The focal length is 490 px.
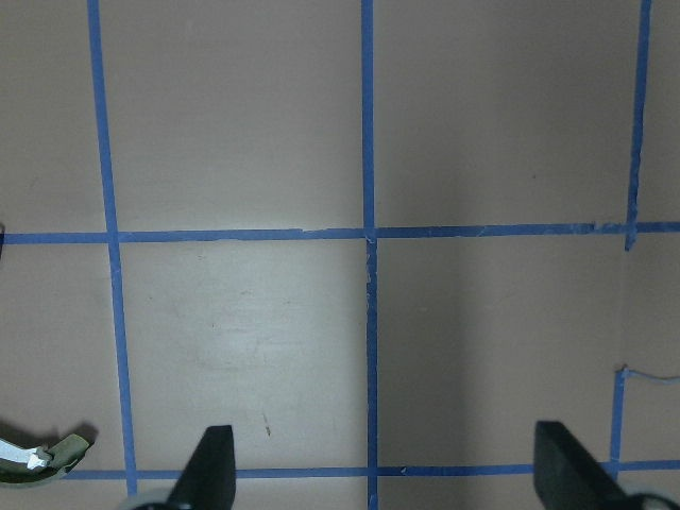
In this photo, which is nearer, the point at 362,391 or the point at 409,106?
the point at 409,106

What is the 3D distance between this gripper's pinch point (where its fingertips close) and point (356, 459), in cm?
36.1

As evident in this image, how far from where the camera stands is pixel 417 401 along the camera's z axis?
0.482 metres

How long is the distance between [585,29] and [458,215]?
0.643ft

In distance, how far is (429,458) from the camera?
490 millimetres

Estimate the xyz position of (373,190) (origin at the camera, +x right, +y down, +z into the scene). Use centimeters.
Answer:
(2.8, -6.1, 45.4)

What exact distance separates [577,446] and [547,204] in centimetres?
36.5

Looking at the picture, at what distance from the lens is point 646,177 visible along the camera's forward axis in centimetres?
45.1

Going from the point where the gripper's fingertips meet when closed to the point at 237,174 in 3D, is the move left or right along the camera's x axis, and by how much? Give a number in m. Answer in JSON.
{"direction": "left", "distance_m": 0.109}

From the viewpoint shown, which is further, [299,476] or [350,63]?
[299,476]

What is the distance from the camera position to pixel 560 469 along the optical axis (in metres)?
0.128

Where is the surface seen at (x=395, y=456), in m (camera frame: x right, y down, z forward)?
(0.053, 0.198, 0.490)

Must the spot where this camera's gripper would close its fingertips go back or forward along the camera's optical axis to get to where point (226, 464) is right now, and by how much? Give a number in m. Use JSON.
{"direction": "back", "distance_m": 0.024}

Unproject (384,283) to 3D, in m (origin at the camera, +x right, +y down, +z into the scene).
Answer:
(0.039, 0.025, 0.466)

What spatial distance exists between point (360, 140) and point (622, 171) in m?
0.241

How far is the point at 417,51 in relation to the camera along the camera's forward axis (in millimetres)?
436

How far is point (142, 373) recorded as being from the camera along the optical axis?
1.573ft

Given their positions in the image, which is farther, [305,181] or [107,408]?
[107,408]

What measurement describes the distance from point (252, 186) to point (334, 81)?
120 mm

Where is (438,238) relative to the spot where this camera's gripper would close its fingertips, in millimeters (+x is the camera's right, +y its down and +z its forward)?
(77, -75, 299)

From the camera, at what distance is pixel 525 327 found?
471 millimetres

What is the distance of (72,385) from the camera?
481 millimetres

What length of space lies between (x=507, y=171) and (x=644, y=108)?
13.3 centimetres

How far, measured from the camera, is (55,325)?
1.552 ft

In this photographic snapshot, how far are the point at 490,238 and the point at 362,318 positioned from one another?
14.1cm
